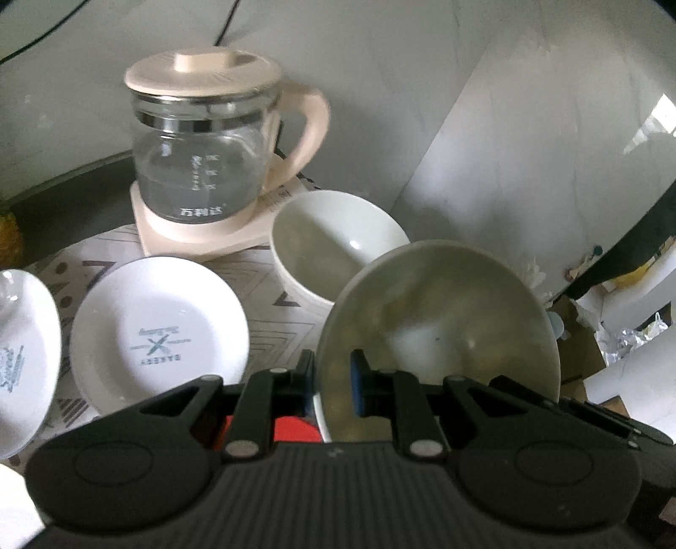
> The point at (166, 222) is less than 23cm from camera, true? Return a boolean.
false
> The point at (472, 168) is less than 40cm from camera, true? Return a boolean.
false
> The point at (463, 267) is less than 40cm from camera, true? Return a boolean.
true
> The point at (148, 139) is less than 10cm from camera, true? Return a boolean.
false
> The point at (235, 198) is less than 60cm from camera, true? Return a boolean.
true
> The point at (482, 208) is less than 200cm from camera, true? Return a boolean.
true
